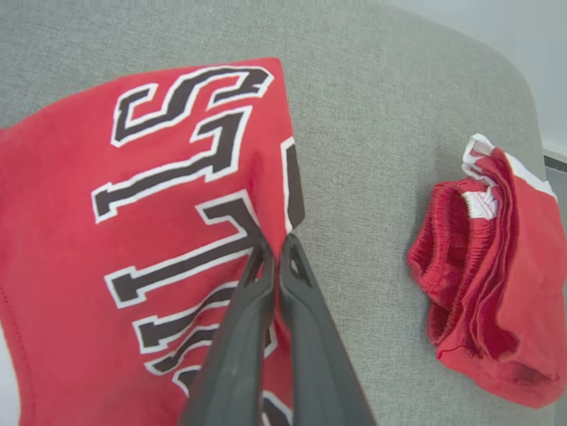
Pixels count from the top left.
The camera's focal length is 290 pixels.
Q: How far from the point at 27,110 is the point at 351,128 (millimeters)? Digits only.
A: 217
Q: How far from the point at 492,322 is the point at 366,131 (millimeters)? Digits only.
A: 159
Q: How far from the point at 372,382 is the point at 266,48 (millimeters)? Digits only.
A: 258
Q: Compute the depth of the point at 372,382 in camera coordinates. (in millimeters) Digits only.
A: 188
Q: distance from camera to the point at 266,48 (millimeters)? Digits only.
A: 233
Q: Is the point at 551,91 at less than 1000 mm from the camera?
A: yes
